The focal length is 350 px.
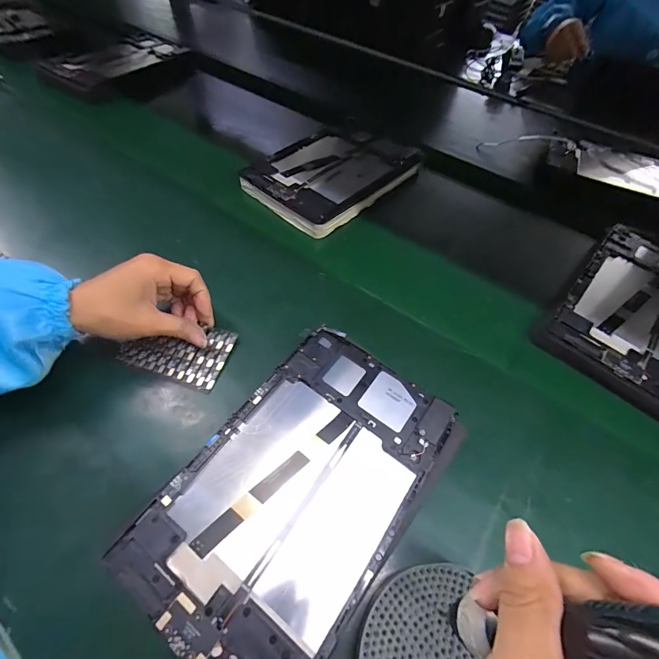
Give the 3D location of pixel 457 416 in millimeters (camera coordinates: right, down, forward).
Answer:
(108, 74, 299)

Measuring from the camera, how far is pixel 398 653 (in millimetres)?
230

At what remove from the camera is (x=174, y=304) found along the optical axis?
360 mm

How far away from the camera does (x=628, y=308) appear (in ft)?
1.29

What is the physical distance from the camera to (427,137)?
934mm

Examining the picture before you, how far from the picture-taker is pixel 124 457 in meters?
0.29

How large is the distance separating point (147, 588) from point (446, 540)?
208 mm

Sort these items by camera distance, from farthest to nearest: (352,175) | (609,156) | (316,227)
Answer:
1. (609,156)
2. (352,175)
3. (316,227)

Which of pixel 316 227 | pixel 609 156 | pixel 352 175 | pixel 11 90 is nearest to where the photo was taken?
pixel 316 227

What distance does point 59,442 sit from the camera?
0.30 meters

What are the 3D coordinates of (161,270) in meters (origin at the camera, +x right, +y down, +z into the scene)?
(-0.142, -0.049, 0.298)

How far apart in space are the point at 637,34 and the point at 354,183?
0.99 metres

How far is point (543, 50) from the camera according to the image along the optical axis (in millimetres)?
876

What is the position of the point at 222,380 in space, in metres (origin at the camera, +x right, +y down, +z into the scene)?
(-0.099, 0.047, 0.329)

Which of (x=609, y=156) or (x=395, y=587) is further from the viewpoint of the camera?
(x=609, y=156)

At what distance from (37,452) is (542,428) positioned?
0.43 meters

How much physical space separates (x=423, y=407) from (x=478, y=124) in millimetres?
811

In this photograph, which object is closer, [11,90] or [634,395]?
[634,395]

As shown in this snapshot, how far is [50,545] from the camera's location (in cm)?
25.7

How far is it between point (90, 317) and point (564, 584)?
347 mm

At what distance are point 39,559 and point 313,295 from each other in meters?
0.31

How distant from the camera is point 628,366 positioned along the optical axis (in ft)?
1.14

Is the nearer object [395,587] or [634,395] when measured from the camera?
[395,587]
